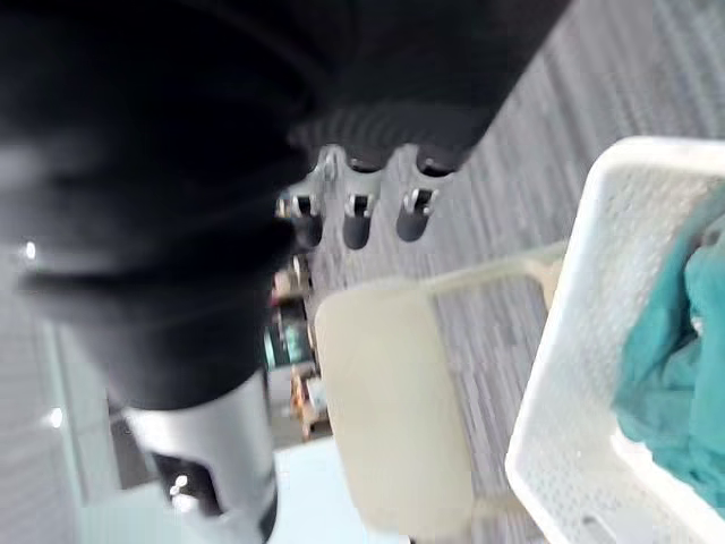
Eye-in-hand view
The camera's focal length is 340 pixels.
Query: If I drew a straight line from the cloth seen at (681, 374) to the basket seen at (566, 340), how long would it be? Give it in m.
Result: 0.084
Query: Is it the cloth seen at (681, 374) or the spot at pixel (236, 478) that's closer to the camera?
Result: spot at pixel (236, 478)
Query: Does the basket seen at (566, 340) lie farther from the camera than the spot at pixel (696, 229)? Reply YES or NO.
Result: YES
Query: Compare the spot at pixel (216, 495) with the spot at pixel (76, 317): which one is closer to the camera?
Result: spot at pixel (76, 317)
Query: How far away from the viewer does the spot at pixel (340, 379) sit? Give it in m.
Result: 0.554
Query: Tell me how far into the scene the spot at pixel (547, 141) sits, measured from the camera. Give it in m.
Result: 0.928
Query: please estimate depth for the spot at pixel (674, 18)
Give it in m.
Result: 0.604
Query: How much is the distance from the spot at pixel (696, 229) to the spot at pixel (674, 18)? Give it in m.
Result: 0.656
